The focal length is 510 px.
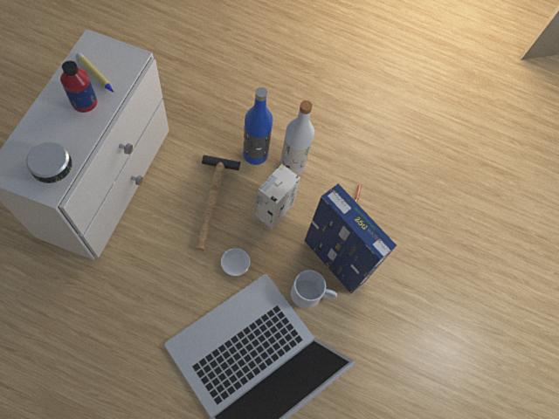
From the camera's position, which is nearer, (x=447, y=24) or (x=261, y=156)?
(x=261, y=156)

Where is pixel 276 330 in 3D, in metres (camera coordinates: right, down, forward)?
(-0.008, 0.311, 1.312)

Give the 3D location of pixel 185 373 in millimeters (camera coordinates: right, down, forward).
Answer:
(-230, 401, 1250)

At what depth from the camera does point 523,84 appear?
1745mm

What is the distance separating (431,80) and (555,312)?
82.1cm

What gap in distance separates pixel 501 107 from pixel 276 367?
112.8 cm

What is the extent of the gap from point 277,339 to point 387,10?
123.2 cm

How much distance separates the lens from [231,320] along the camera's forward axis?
4.305ft

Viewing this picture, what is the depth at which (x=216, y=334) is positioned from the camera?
129.4cm

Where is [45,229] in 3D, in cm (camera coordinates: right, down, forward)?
(-56.8, 4.8, 124.1)

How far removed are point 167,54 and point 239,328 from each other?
92.1 cm

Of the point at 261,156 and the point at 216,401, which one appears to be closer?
the point at 216,401

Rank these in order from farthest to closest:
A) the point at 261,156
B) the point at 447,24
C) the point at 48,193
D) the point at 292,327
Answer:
the point at 447,24
the point at 261,156
the point at 292,327
the point at 48,193

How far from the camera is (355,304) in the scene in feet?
4.504

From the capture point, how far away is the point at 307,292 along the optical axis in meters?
1.369

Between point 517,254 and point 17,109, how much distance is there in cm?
153.3

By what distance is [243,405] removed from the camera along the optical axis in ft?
3.903

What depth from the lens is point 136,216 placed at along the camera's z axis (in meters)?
1.419

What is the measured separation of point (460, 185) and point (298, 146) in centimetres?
54.7

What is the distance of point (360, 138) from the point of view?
159.3 centimetres

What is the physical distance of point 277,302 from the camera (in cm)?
134.3

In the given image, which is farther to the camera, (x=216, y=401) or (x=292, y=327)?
(x=292, y=327)

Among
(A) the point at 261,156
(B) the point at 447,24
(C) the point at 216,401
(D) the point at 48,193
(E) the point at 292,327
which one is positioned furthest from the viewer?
(B) the point at 447,24
